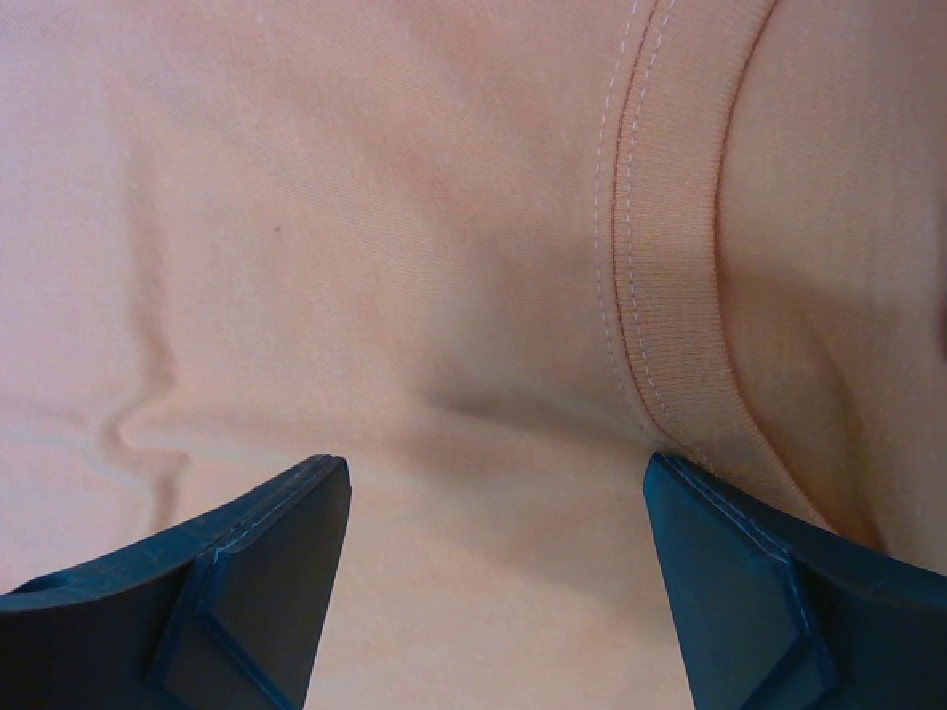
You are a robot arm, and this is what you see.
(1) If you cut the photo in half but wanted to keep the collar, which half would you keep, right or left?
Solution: right
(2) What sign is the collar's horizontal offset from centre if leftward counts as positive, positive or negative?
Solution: negative
